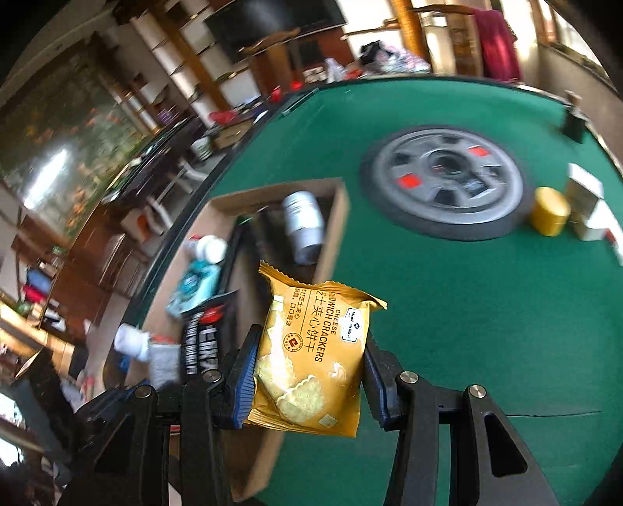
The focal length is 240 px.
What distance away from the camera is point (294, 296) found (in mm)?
108

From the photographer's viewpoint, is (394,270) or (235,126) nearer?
(394,270)

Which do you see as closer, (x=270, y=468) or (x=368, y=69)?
(x=270, y=468)

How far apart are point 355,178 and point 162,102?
139.80 inches

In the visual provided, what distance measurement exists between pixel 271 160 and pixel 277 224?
0.19 m

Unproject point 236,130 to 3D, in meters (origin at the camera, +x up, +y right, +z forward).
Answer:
(1.470, -0.758, 2.170)

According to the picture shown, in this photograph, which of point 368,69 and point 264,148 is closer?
point 264,148

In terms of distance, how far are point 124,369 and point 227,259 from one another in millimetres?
266

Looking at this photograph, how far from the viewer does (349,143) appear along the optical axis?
33.5cm

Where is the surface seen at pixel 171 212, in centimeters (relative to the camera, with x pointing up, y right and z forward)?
(59.3, -145.5, 220.9)

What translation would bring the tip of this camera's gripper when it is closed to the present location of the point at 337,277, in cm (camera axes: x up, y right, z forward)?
(2.8, 2.7, 9.5)

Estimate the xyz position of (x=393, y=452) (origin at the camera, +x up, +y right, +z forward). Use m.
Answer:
(-0.135, 0.063, 0.128)

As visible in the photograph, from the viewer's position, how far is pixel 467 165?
0.753 ft

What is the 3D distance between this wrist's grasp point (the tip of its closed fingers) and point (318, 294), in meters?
0.03

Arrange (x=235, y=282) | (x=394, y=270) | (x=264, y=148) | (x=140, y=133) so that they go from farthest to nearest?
(x=140, y=133) → (x=264, y=148) → (x=235, y=282) → (x=394, y=270)

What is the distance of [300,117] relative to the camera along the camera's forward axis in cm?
47.0

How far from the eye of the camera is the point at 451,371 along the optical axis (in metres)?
0.14

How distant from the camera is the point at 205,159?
263.3 centimetres

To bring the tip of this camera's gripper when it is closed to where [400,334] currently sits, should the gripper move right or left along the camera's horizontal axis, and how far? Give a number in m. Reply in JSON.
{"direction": "right", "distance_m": 0.072}

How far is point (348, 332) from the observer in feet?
0.33

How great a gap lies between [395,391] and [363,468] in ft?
0.39

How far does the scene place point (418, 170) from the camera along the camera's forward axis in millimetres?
253

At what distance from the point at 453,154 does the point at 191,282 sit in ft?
1.23

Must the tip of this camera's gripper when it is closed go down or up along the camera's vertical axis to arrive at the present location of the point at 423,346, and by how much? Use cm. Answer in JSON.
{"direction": "down", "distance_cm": 2.4}

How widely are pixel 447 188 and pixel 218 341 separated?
279mm

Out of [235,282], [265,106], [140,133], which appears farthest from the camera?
[140,133]

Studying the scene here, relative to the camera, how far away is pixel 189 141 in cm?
146.7
